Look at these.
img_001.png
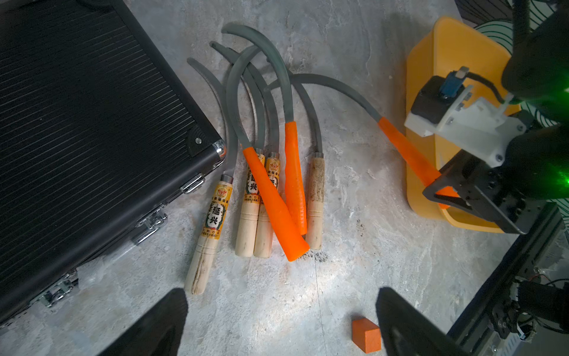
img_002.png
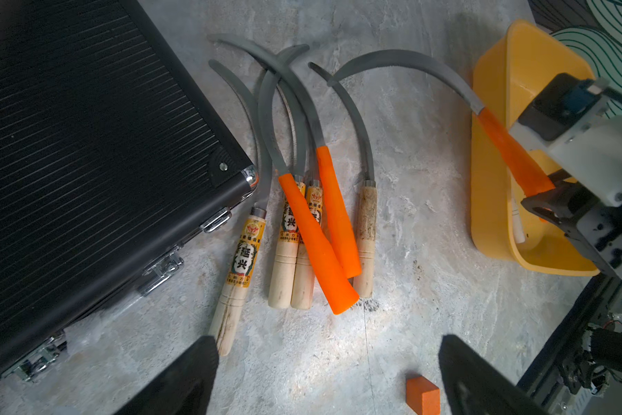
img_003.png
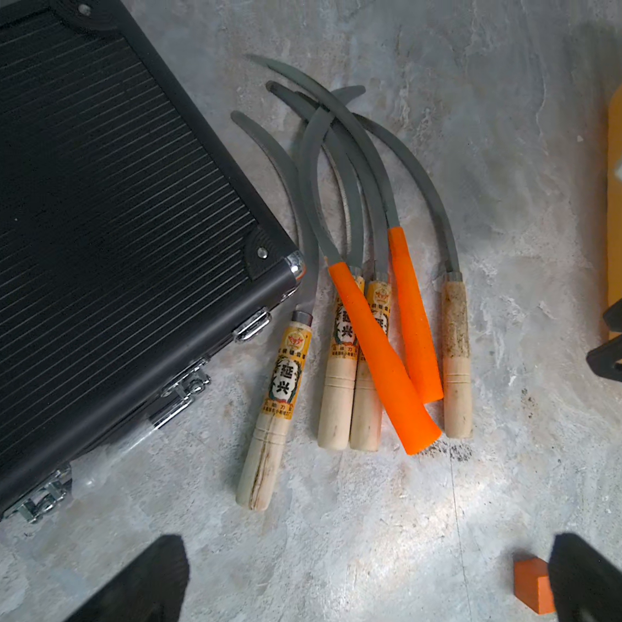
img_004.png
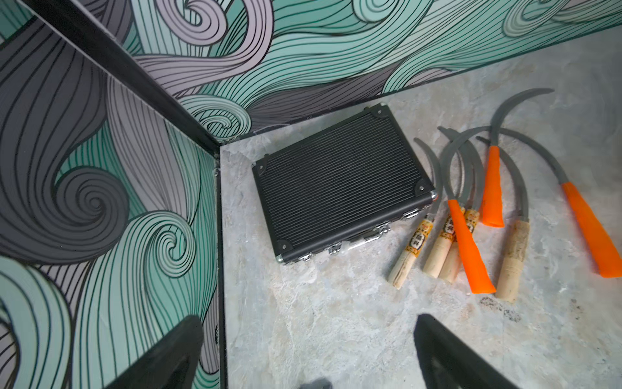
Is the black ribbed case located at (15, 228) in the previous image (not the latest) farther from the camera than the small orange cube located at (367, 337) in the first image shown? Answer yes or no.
No.
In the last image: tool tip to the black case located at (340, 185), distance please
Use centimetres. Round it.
Around 32 cm.
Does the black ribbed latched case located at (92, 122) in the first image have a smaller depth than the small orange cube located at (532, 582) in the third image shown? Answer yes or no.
Yes.
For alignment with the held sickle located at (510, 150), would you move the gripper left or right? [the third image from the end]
Right.
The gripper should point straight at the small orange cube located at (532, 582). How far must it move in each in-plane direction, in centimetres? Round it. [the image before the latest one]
Right: 14 cm, down: 23 cm.
